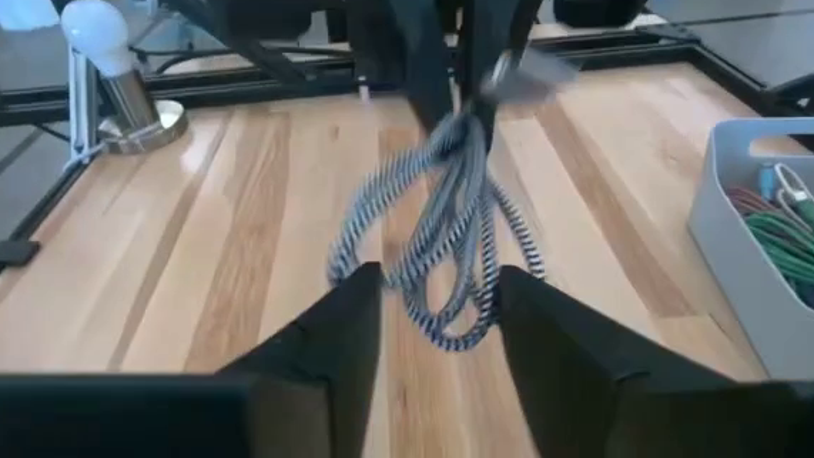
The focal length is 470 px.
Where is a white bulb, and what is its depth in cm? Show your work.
Pixel: (93, 23)
Opposite edges: (75, 49), (126, 23)
Span in pixels = √((126 − 75)² + (49 − 23)²) = 57 px
Actual span ≈ 5.7 cm
Distance from the camera = focal length × actual span ÷ span in pixels = 470 × 5.7 ÷ 57 = 47.0 cm
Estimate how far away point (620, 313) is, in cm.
31.3
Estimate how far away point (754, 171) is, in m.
0.349
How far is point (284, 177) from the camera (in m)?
0.474
